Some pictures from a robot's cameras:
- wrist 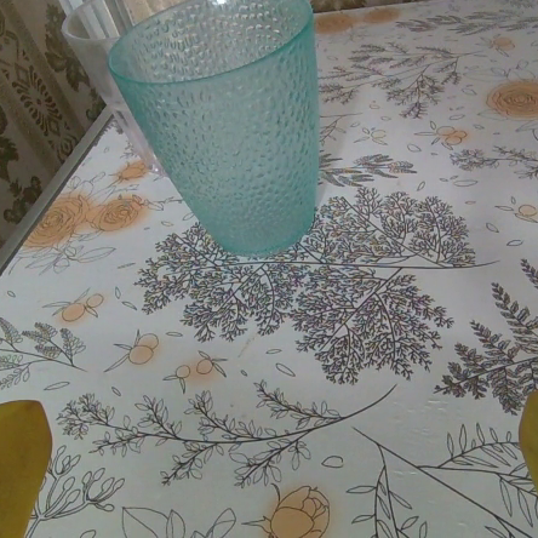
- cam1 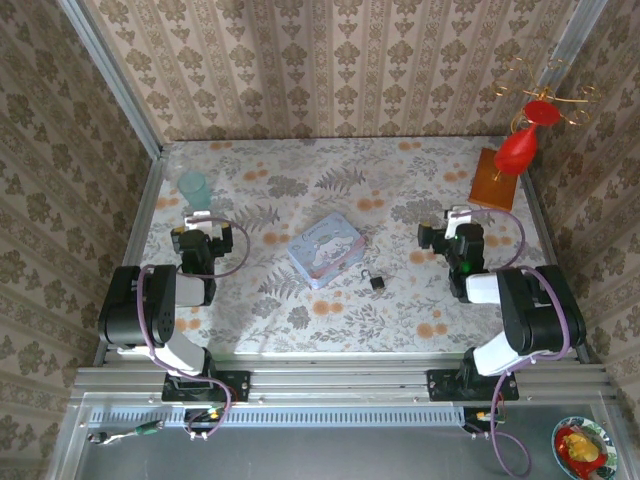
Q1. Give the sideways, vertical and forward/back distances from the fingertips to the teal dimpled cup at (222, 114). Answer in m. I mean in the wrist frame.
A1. left by 0.019, up by 0.043, forward by 0.091

